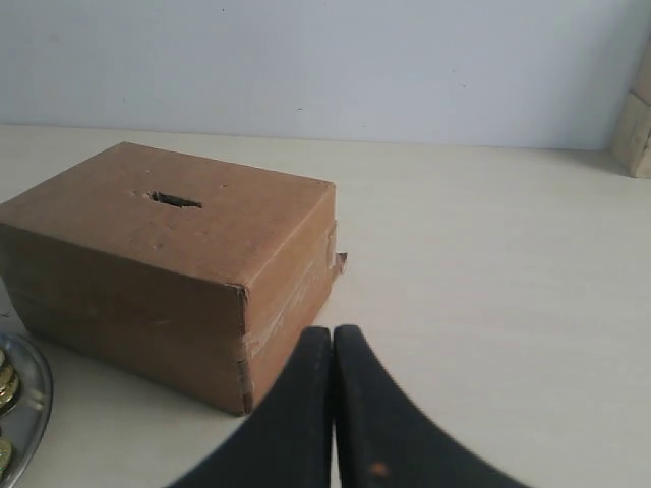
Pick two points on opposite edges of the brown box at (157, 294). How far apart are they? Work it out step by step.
Actual size ≈ 16.8 cm
Edges: (142, 375), (185, 155)
Size in pixels = √((185 - 142)² + (375 - 155)²) = 224 px
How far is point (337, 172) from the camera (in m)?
0.619
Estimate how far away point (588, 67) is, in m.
0.605
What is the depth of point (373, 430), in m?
0.074
